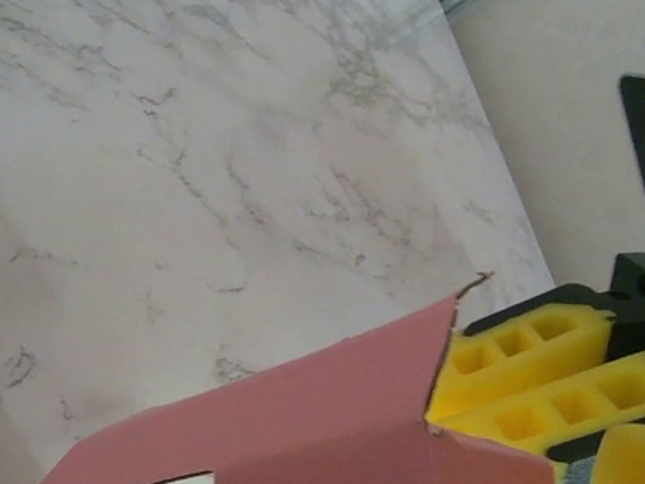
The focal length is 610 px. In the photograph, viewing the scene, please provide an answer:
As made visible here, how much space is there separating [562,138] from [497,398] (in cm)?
67.7

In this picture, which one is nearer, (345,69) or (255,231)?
(255,231)

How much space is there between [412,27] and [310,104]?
0.308m

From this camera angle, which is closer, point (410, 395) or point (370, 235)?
point (410, 395)

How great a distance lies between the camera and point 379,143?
1.519ft

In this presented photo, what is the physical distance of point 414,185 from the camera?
484 millimetres

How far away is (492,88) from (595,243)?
0.780 feet

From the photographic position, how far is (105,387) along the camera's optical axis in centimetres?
19.7

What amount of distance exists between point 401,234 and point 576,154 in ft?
1.390

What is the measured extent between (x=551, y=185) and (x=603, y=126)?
0.087 meters

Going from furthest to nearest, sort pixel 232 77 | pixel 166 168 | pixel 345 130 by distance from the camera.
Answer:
pixel 345 130 > pixel 232 77 > pixel 166 168

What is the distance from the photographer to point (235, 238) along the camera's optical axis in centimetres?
28.3

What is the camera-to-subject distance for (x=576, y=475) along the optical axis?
0.413 feet

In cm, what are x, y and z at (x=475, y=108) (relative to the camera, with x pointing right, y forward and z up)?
(17.6, 72.8, 15.4)

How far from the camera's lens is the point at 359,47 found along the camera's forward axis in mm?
507

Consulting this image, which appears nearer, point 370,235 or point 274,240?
point 274,240

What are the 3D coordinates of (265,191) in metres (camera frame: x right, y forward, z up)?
(-0.030, 0.319, 0.026)

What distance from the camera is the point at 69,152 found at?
224 mm

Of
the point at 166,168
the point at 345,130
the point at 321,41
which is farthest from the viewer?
the point at 321,41

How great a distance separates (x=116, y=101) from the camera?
0.255 m

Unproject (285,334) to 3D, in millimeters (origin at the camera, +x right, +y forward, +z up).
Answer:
(-17, 286, -43)

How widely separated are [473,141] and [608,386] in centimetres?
55.2

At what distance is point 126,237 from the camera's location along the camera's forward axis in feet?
0.757
